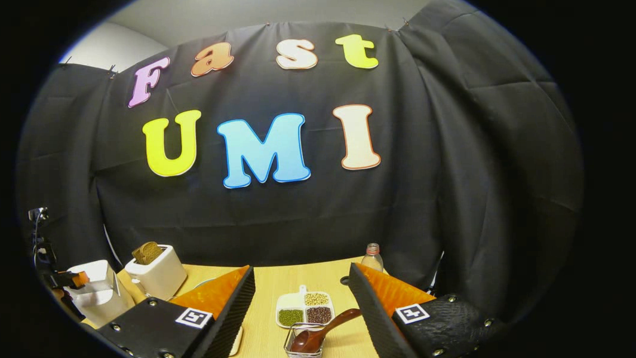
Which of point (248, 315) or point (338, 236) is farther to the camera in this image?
point (338, 236)

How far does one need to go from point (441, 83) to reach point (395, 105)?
283 millimetres

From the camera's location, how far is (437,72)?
639 mm

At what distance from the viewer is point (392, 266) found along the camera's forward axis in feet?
2.40

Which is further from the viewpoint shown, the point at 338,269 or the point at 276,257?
the point at 276,257

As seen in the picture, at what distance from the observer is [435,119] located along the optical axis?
0.71 meters

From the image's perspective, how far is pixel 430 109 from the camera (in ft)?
2.38

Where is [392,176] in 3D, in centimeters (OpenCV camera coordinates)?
(31.4, -1.4, 76.8)

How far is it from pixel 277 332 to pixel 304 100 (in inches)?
35.23

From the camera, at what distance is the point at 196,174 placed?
2.251 feet

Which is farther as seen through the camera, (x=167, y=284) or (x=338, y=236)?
(x=338, y=236)

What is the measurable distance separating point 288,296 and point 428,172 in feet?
2.45

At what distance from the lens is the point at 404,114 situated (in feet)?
2.46

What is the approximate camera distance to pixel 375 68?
75.2 centimetres

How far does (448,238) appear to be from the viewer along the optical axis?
632 mm

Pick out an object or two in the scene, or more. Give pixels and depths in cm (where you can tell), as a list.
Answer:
- white divided dish [303,304]: 42.8 cm
- chopstick holder [304,349]
- small clear bottle [372,258]

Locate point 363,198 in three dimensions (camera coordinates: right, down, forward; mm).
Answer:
(186, 89, 768)

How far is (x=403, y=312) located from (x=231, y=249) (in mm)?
835
